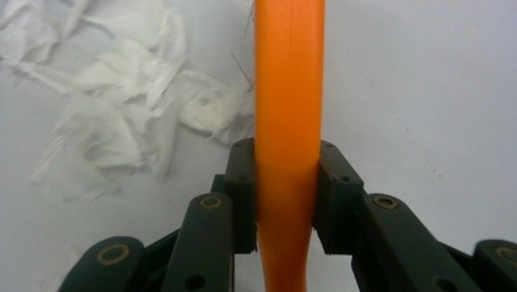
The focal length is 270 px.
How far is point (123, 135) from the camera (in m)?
0.17
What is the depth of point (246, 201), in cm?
7.7
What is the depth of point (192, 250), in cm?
5.4
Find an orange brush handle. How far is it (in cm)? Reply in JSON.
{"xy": [288, 110], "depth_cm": 8.3}
